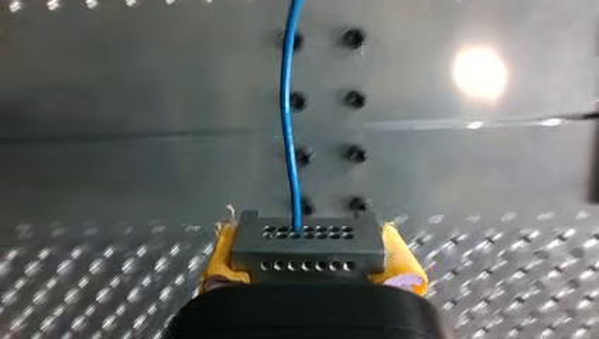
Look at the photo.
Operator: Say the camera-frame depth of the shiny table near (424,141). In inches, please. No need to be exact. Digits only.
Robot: 9
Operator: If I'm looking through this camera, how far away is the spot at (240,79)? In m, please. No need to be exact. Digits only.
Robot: 0.22
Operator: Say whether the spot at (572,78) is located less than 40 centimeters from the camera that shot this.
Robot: Yes.
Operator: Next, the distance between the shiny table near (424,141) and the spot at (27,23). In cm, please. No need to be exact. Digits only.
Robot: 21
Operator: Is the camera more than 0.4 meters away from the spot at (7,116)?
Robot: No.
